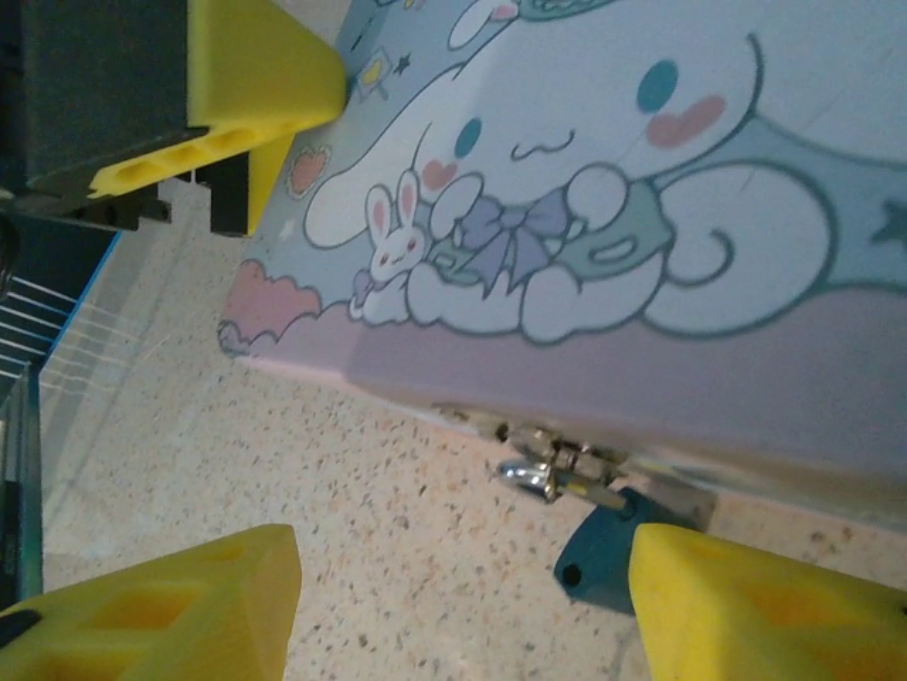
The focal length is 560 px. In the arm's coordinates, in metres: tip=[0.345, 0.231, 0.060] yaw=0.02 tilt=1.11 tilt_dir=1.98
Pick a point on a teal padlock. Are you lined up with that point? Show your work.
Teal padlock: at (603, 559)
Going straight down, the gripper lands at: (555, 572)
Error right in the image ≈ 0.011 m
Error up in the image ≈ 0.002 m
Image right, in the arm's axes = (cos(yaw), sin(yaw)) = (cos(0.02), sin(0.02)) = (1.000, 0.020)
Image up, in the arm's axes = (-sin(yaw), cos(yaw)) = (-0.020, 1.000)
Move = error right × image right + error up × image up = 0.011 × (1.000, 0.020) + 0.002 × (-0.020, 1.000) = (0.011, 0.002) m
New position = tip + move = (0.345, 0.231) + (0.011, 0.002) = (0.356, 0.233) m
Length of the move = √(0.011² + 0.002²) = 0.011 m
Lined up (within 0.02 m)? 0.011 < 0.02, so yes
